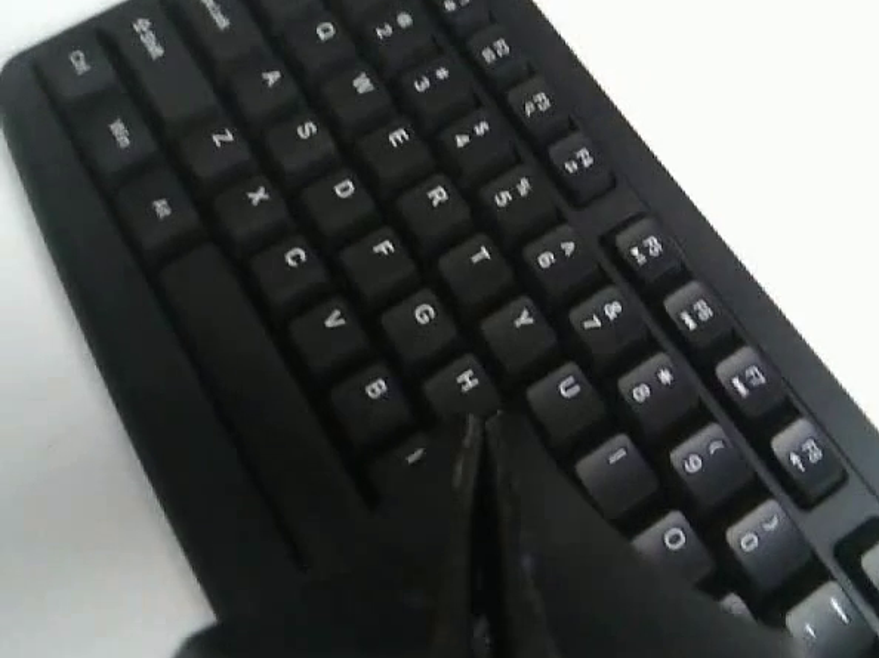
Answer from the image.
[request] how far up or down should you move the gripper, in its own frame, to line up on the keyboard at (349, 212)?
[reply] Looks like 1.2 in up.
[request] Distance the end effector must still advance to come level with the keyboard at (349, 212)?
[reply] Roughly 2.9 in ahead of the tips.
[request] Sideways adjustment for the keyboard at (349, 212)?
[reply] 1.2 in to the left.
